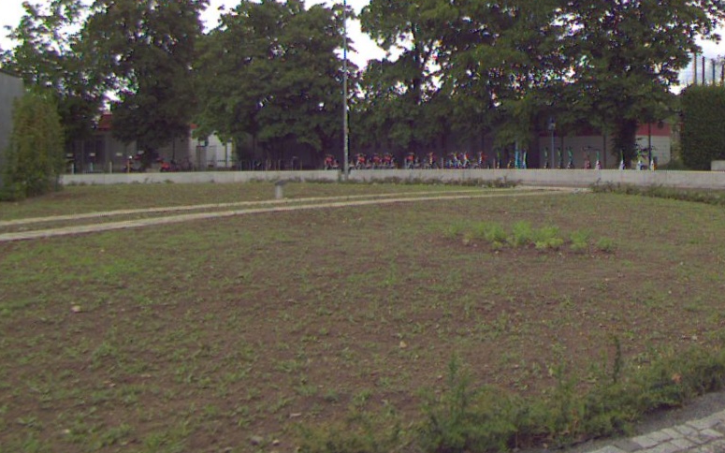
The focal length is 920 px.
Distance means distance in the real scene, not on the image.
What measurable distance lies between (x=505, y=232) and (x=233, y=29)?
4773cm

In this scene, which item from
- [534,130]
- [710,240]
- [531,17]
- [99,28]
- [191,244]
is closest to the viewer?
[191,244]

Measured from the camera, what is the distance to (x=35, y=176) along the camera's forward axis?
18.2 meters

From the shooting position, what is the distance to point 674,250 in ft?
34.5

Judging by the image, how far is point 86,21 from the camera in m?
63.6

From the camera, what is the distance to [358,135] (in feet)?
179

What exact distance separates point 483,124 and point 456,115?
165 centimetres

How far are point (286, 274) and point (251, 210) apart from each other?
489cm

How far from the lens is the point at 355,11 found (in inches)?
2190

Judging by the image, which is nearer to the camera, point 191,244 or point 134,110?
point 191,244

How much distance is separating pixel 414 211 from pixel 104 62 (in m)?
52.9

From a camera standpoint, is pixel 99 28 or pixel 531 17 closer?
pixel 531 17

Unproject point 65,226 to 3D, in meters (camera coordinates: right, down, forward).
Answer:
(-3.40, -0.01, 11.02)

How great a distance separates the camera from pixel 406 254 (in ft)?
31.4

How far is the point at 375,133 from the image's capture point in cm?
5466

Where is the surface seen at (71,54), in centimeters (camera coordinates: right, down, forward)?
(-1974, -1131, 6376)

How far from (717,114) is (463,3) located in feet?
46.4

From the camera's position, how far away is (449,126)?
53611 millimetres

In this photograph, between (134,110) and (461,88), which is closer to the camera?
(461,88)

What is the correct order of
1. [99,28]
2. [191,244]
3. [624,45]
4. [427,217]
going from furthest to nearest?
1. [99,28]
2. [624,45]
3. [427,217]
4. [191,244]

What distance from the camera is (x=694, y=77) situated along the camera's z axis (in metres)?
42.9

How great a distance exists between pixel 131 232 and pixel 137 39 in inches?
2155

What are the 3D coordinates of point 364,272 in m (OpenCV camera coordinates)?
(0.03, 0.40, 8.44)
